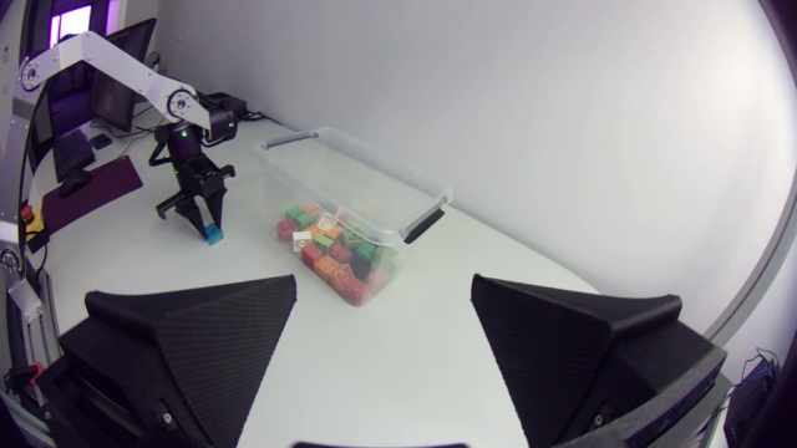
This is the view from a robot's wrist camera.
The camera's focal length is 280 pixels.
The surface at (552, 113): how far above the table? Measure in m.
about 0.326 m

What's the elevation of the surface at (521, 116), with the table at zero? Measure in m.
about 0.288 m

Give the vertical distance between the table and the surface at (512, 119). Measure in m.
about 0.272 m

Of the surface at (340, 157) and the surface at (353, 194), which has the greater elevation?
the surface at (340, 157)

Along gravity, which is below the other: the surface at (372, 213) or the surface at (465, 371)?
the surface at (465, 371)

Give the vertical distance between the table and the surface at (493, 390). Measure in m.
about 0.000 m

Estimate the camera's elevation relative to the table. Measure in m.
about 0.361 m

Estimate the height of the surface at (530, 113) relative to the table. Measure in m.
about 0.304 m

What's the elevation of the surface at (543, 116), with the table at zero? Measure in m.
about 0.310 m

